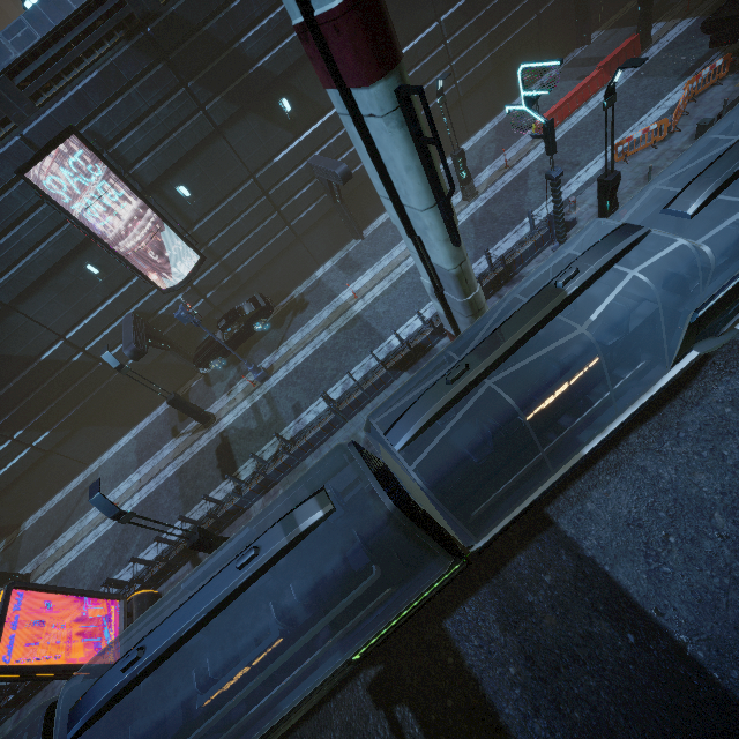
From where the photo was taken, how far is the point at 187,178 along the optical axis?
1683 centimetres

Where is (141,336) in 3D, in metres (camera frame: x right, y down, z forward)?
(-10.62, -1.53, 17.20)

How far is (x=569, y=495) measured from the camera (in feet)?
34.6

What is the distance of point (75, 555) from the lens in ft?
58.0

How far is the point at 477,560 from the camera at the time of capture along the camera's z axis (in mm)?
10727

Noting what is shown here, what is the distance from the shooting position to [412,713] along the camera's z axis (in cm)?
949

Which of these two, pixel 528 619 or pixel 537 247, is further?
pixel 537 247

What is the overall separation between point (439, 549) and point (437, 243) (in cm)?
679

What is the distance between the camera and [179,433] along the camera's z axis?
19328 millimetres

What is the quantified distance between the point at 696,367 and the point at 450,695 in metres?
11.3

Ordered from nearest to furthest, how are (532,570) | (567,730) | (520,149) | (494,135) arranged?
(567,730), (532,570), (520,149), (494,135)

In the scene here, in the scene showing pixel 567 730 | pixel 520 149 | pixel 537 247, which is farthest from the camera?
pixel 520 149

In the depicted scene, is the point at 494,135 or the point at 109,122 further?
the point at 494,135

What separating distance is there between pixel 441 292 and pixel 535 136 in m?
5.57

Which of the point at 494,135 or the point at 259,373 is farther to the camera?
the point at 494,135

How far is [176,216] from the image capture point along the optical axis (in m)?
17.4

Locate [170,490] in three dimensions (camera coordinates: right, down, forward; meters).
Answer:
(-9.24, 5.60, 17.14)

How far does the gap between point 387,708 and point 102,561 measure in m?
14.2

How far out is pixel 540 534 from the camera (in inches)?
408

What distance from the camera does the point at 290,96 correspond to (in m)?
17.1

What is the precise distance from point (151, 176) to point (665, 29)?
1052 inches

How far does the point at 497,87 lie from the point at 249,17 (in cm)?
1421

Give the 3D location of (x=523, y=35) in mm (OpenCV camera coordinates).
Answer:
(8572, -18589, 20547)
